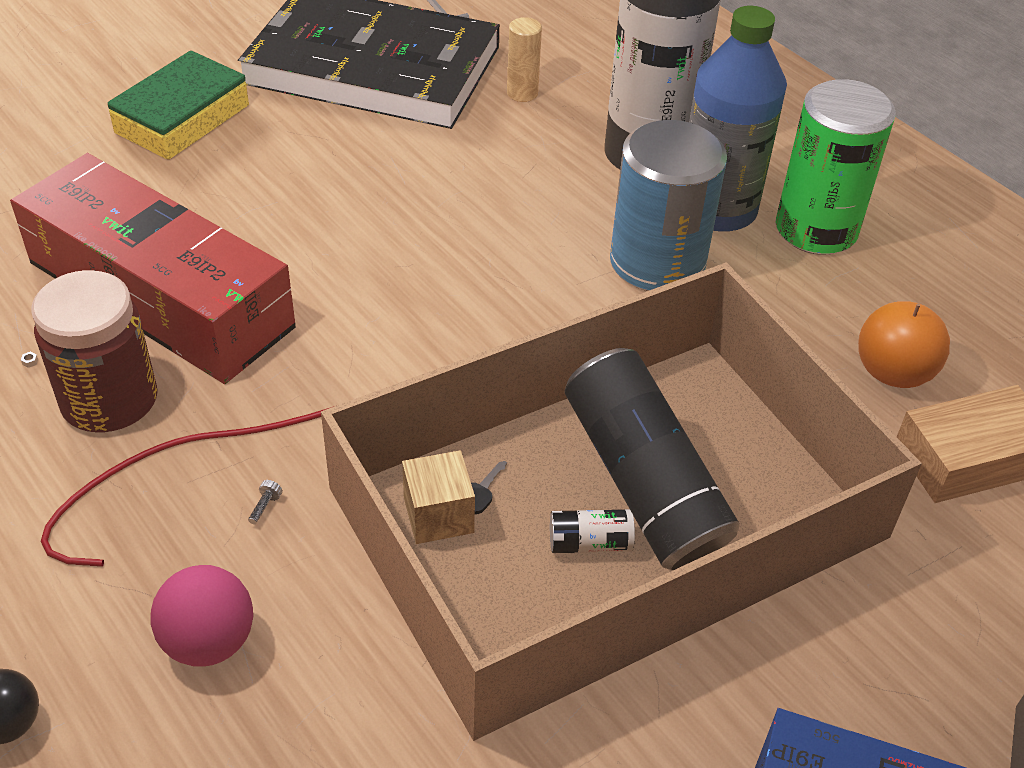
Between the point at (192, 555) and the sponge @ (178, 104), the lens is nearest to the point at (192, 555).
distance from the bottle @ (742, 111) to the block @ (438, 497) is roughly 38 centimeters
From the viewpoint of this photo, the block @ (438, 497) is 77 centimeters away.
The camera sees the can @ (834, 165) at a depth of 93 centimeters.
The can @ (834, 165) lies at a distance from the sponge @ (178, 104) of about 53 centimeters.
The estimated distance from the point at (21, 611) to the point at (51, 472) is 11 centimeters.
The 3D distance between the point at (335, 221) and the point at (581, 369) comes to 31 centimeters.
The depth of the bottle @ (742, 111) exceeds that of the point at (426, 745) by 22 centimeters.
